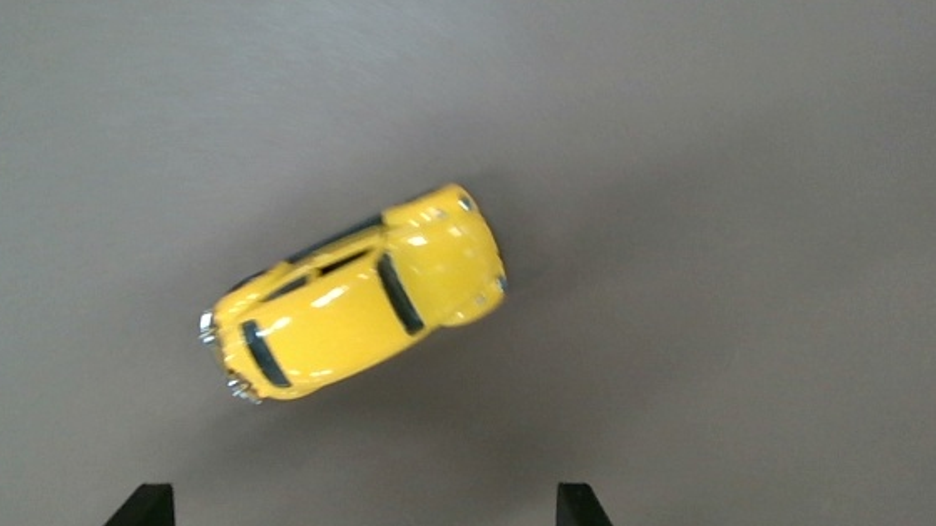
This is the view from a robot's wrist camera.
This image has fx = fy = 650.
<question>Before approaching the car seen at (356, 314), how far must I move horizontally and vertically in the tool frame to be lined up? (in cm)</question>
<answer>0.7 centimeters to the left, 3.7 centimeters up.</answer>
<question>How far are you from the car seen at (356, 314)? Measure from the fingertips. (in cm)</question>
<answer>6.5 centimeters.</answer>
